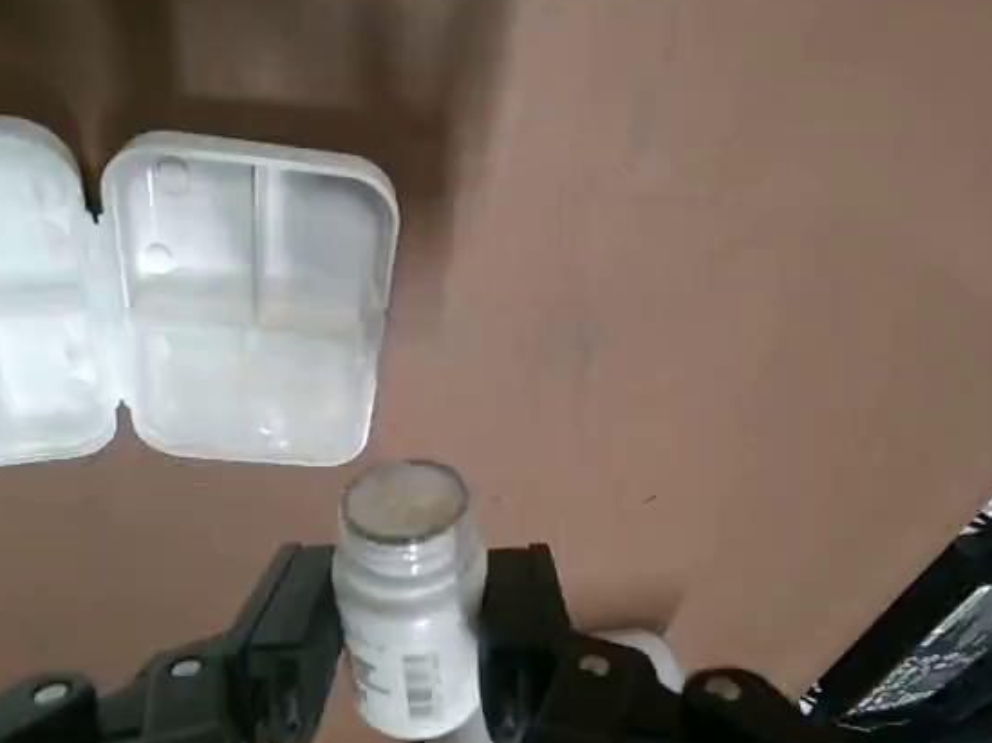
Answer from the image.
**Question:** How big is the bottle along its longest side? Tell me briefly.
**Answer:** About 0.054 m, I think.

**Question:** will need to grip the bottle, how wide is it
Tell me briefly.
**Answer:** Just about 0.025 m.

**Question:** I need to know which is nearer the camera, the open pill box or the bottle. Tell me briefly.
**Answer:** The bottle sits closer.

